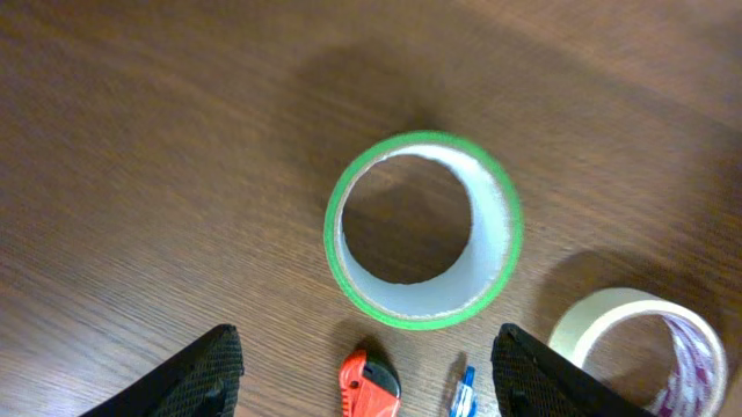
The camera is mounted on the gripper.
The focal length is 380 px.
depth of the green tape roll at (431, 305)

Depth: 181 millimetres.

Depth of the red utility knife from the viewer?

Approximately 207 millimetres.

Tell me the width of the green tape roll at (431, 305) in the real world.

Roughly 88 millimetres.

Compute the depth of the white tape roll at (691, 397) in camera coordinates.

Estimated at 217 millimetres.

